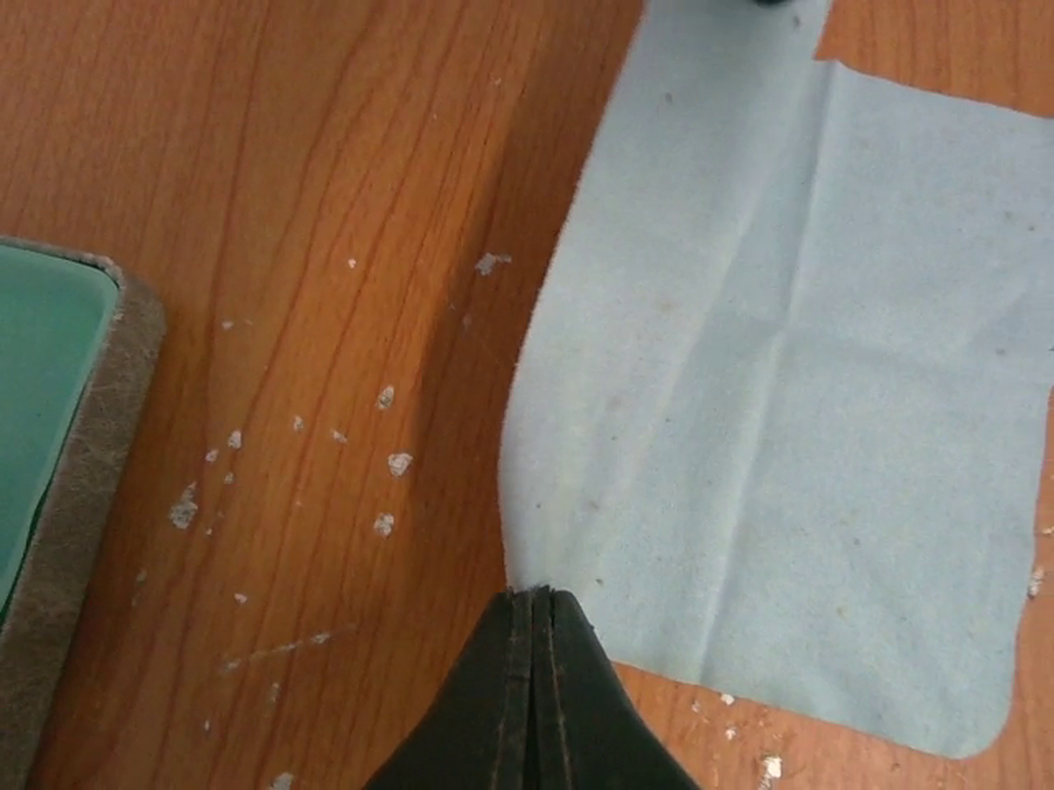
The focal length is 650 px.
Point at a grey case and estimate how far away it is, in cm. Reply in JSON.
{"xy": [102, 478], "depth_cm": 12.1}
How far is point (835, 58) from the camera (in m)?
0.14
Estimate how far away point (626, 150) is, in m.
0.14
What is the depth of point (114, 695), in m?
0.12
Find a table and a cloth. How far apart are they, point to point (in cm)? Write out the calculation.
Table: at (313, 181), depth ≈ 13.9 cm
Cloth: at (792, 445), depth ≈ 12.9 cm
Difference across the image ≈ 11.4 cm
Depth difference = 13.9 − 12.9 = 1.0 cm
Distance = √(difference across the image² + depth difference²) = √(11.4² + 1.0²) = 11.4 cm
